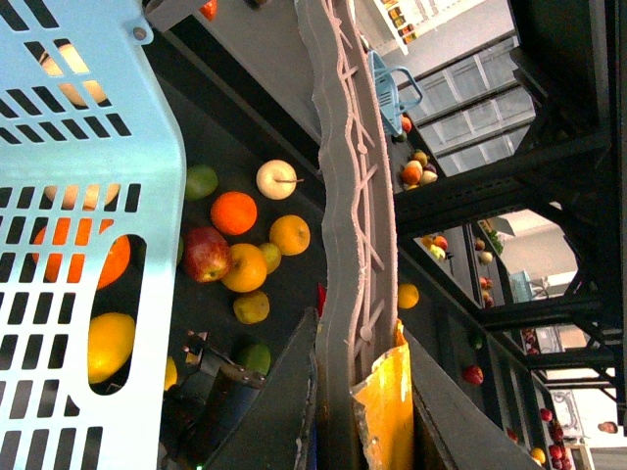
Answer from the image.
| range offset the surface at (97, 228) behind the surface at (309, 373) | 198 millimetres |
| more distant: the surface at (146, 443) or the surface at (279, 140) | the surface at (279, 140) |
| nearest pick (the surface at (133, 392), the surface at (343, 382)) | the surface at (343, 382) |
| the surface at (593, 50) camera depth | 683 millimetres |
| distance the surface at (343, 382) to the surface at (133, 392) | 199 millimetres |
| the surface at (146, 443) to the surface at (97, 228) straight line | 145 millimetres |
